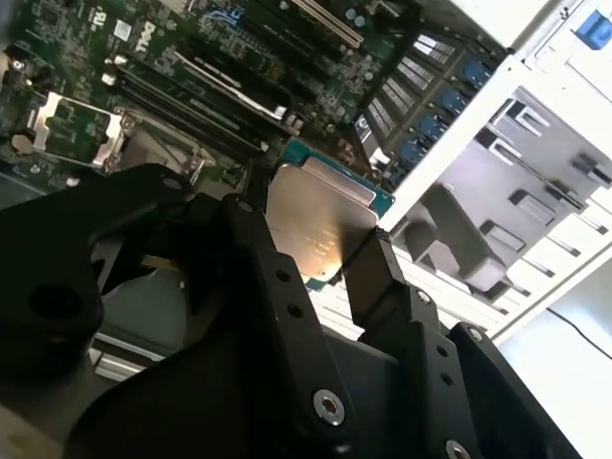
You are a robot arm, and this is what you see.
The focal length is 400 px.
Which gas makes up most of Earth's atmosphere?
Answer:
Nitrogen makes up most of Earth's atmosphere.
What's the distance from my viewpoint to the cpu located at [319, 229]?
Answer:
Approximately 149 mm
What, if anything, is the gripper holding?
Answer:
It is holding a computer processor with a shiny metal top.
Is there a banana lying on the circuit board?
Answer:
No, there is no banana on the circuit board.
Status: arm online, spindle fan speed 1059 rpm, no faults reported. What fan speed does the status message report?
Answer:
1059 rpm
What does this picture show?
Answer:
A black robotic gripper holds a computer processor above an open computer case with a green circuit board inside.
